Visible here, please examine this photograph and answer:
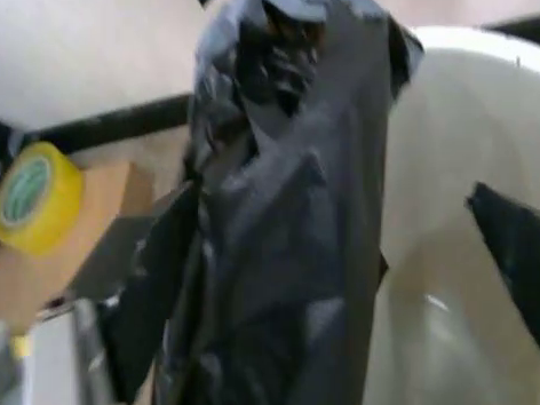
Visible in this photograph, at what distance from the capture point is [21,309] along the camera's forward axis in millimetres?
531

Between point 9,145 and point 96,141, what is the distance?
0.453 feet

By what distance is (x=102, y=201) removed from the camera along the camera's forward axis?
1.810ft

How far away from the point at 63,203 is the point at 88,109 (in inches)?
6.00

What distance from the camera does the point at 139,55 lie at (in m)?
0.54

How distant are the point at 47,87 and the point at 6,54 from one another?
0.06 meters

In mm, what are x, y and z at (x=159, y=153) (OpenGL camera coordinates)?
(-183, 61, -632)

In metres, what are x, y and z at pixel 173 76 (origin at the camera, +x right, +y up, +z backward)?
(-0.145, 0.143, -0.567)

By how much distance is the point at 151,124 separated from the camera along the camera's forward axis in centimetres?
64.2

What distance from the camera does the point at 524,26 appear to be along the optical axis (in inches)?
17.41

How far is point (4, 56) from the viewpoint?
0.57 metres

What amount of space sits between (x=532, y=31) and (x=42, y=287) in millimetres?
698

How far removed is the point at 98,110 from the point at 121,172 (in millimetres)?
134

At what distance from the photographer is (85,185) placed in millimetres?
574

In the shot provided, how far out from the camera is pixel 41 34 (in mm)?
533

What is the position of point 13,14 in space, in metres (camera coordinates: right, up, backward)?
(-0.342, 0.189, -0.512)

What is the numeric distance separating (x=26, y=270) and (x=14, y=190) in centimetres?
8.9

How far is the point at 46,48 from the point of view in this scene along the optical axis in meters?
0.55

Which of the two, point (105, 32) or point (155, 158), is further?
point (155, 158)
